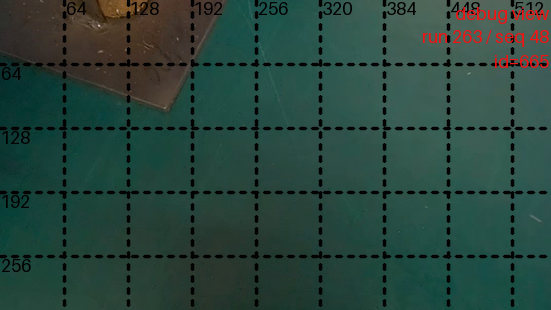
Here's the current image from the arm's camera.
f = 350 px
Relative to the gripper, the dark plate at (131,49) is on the left.
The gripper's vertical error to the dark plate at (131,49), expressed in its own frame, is 2.3 centimetres up.
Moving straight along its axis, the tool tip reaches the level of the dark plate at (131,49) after 14.8 centimetres.
